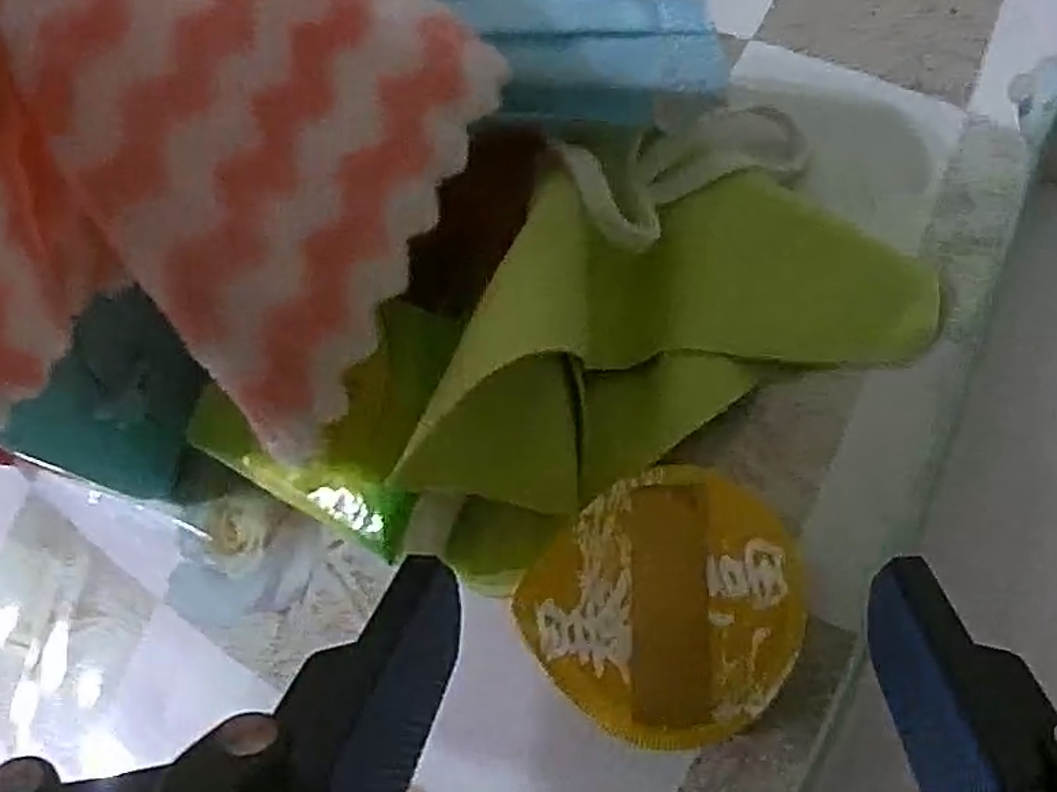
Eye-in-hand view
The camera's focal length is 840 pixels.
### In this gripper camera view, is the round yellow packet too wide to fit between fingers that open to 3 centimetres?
yes

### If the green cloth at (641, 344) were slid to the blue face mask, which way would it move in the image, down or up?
up

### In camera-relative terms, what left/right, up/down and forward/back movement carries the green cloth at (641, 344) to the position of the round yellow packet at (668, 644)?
1 centimetre to the right, 5 centimetres down and 3 centimetres back

